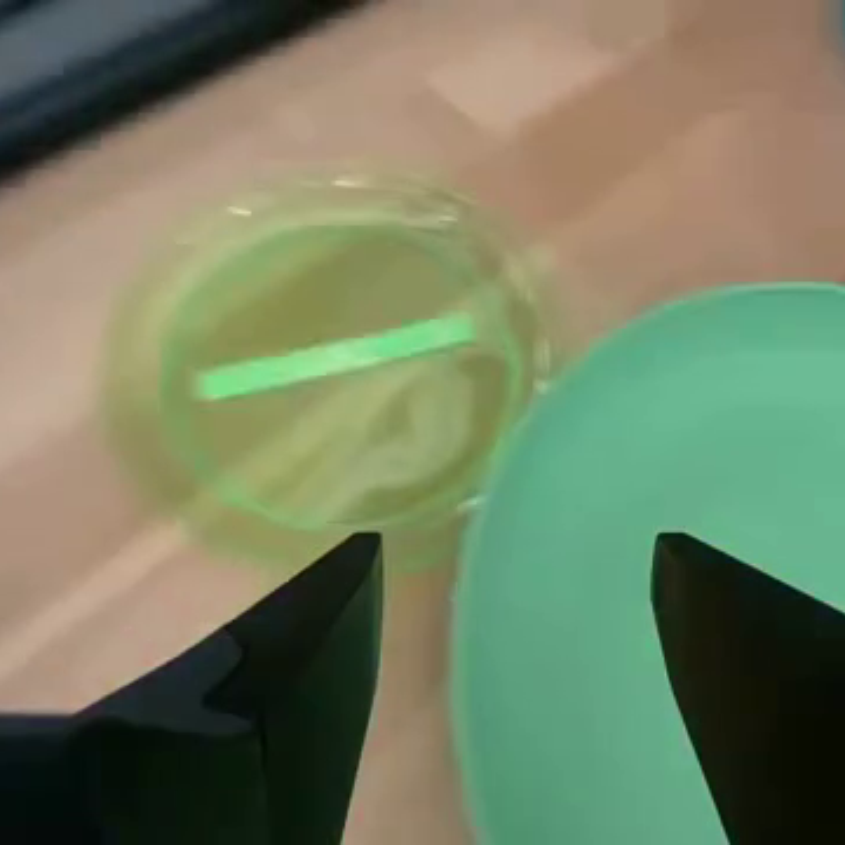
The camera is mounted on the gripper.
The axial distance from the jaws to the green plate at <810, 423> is 16 cm.
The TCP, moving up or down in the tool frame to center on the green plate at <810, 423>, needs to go 4 cm down.
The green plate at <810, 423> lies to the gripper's right.
